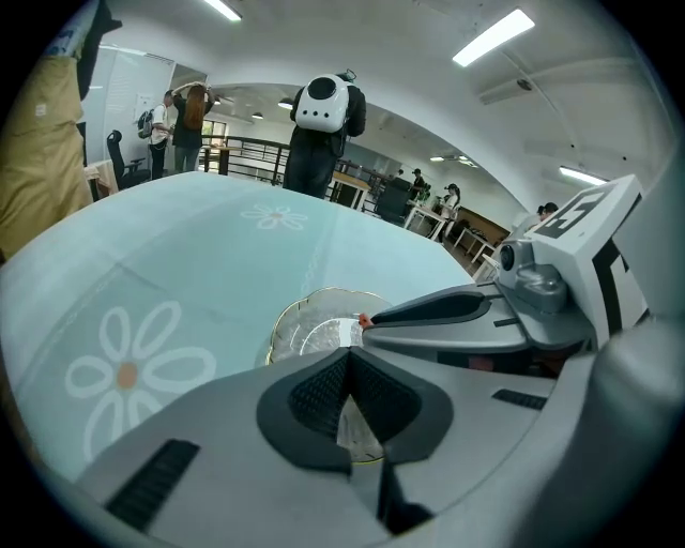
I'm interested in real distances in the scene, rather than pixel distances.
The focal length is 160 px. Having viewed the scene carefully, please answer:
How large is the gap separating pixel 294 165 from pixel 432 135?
267.3 centimetres

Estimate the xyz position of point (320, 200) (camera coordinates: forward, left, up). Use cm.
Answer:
(57.8, 8.5, 26.9)

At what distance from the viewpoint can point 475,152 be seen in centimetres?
205.3

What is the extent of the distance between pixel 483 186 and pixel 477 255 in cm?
193.9

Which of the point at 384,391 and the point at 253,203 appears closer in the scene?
the point at 384,391

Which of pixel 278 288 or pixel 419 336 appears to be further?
pixel 278 288

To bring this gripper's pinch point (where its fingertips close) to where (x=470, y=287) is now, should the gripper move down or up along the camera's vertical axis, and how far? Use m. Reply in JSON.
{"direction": "up", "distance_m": 0.040}

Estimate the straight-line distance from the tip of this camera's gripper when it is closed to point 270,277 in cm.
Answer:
14.5

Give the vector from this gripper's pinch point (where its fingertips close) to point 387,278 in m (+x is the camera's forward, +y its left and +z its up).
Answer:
(0.185, -0.076, 0.040)

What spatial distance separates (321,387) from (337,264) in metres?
0.215

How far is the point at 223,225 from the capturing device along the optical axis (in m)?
0.254

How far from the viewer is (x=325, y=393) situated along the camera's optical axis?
78 mm

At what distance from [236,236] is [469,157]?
3765 millimetres

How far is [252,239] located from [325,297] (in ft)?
0.557

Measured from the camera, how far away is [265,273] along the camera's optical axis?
8.05 inches

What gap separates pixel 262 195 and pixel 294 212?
14.6cm

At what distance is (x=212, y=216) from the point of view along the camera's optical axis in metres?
0.264

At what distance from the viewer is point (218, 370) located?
99 mm

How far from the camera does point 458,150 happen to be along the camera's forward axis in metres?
2.111

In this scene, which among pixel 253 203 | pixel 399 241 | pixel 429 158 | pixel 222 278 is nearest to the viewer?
pixel 222 278

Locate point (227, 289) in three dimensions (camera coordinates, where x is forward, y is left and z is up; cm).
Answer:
(16.2, 13.3, -2.1)

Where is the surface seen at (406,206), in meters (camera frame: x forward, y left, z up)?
(2.619, -1.109, 1.157)

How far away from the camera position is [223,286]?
0.533 feet

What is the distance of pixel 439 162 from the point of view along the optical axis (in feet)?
12.172

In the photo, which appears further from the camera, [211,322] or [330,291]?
[330,291]

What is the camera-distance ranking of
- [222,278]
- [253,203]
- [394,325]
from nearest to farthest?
[394,325], [222,278], [253,203]

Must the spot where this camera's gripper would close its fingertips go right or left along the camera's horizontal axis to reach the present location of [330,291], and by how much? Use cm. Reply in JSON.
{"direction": "left", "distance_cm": 2.5}
